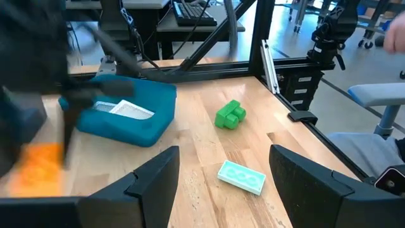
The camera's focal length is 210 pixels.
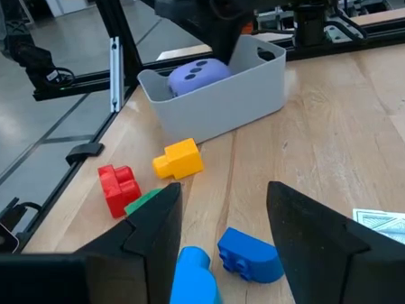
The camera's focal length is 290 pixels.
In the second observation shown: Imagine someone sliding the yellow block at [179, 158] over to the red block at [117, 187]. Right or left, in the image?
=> Left.
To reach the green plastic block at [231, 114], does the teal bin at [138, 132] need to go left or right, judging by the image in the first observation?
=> Right.
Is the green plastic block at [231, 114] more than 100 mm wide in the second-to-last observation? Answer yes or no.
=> No.
